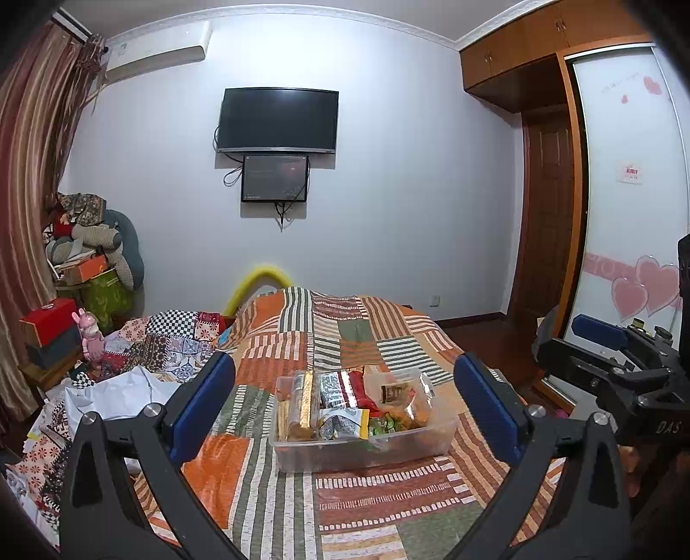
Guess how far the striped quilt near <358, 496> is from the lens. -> Approx. 0.8 ft
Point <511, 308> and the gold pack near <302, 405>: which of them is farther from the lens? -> Point <511, 308>
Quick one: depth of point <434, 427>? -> Approx. 1.0 ft
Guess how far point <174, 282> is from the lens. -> Approx. 4.9 ft
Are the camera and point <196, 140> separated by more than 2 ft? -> Yes
